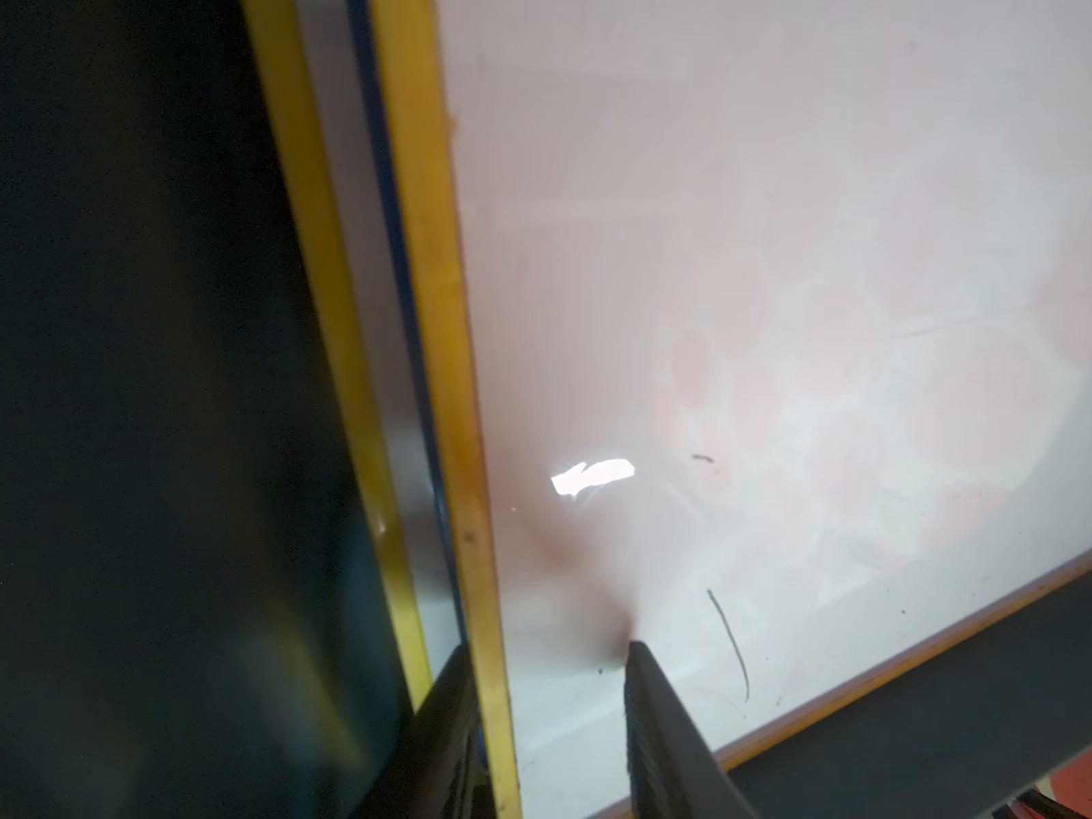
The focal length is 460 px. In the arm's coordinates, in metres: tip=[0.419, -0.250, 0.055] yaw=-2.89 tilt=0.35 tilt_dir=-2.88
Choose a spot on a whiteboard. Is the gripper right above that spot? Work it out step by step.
Whiteboard: pixel (793, 320)
Going straight down, the gripper lands at: (548, 638)
Error right in the picture ≈ 0.039 m
Error up in the picture ≈ 0.065 m
Picture right, in the arm's axes = (cos(yaw), sin(yaw)) = (cos(-2.89), sin(-2.89)) = (-0.969, -0.249)
Picture up, in the arm's axes = (-sin(yaw), cos(yaw)) = (0.249, -0.969)
Move = error right · picture right + error up · picture up = 0.039 · (-0.969, -0.249) + 0.065 · (0.249, -0.969) = (-0.022, -0.073) m
New position = tip + move = (0.419, -0.250) + (-0.022, -0.073) = (0.397, -0.323) m
Length of the move = √((-0.022)² + (-0.073)²) = 0.076 m
Lined up (within 0.02 m)? 0.076 ≥ 0.02, so no
